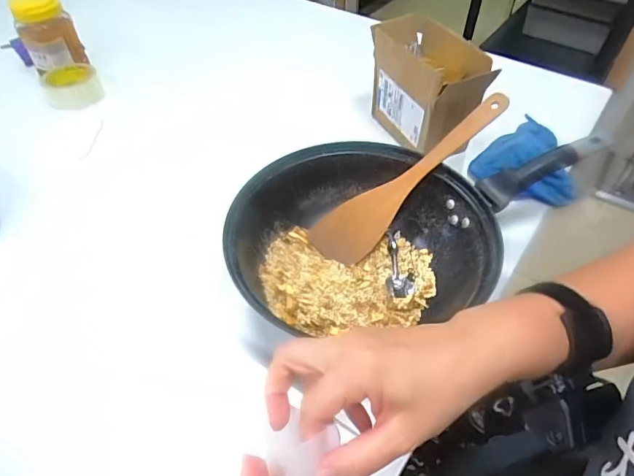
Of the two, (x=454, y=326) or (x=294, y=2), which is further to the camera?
(x=294, y=2)

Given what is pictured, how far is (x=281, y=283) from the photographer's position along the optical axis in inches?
21.98

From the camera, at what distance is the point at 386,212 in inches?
24.63

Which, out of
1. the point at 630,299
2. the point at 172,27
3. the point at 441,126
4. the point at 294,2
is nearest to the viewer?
the point at 630,299

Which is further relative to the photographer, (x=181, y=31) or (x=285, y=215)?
(x=181, y=31)

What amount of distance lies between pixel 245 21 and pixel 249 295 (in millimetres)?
1205

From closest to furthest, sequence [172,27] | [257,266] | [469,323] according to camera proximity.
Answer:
[469,323] → [257,266] → [172,27]

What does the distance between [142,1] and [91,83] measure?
706 mm

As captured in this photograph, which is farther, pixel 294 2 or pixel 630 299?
pixel 294 2

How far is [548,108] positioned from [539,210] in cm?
55.8

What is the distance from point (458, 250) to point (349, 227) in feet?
0.495

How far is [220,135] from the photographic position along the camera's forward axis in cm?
192.5

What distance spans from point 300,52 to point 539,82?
2.519 ft

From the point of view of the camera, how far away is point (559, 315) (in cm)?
29.0

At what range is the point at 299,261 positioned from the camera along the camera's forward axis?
0.589 meters

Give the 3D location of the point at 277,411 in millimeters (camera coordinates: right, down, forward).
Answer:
(-24, 106, 274)

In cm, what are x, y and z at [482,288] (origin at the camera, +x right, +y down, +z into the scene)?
(18.0, 5.4, 48.6)

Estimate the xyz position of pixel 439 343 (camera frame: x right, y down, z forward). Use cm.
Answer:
(7.2, 6.2, 26.2)

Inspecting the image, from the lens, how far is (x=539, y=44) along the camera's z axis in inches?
73.27

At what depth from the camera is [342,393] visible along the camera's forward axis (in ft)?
0.803

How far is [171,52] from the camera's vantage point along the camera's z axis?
5.201 feet

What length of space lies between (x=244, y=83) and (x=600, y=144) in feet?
4.409

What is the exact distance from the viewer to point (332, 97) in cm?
168.5
